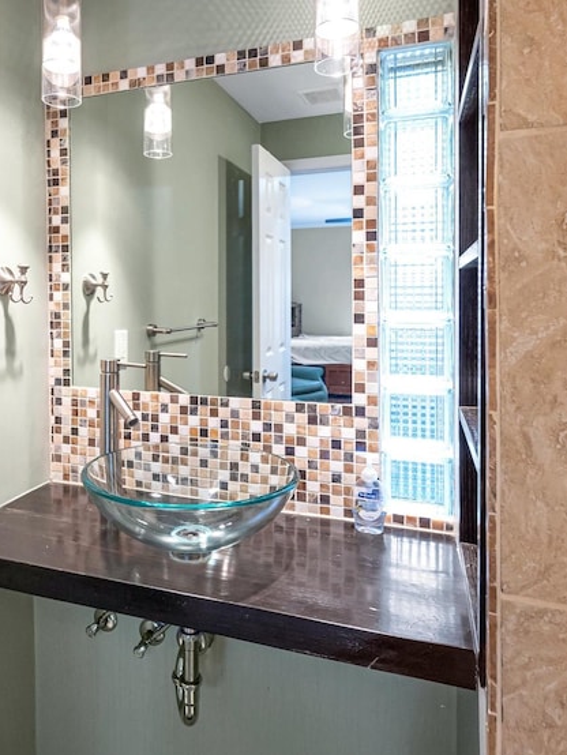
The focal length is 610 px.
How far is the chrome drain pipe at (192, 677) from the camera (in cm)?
143.7
